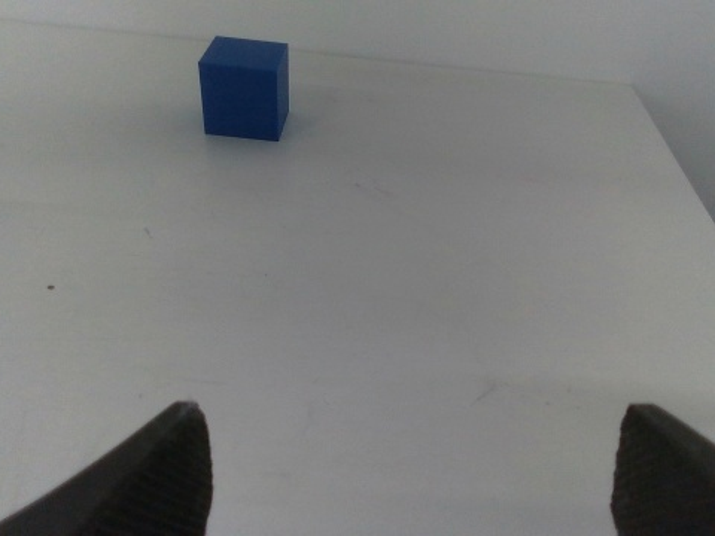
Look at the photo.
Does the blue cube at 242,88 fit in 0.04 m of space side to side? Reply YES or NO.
NO
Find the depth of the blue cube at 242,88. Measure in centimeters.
44.9 cm
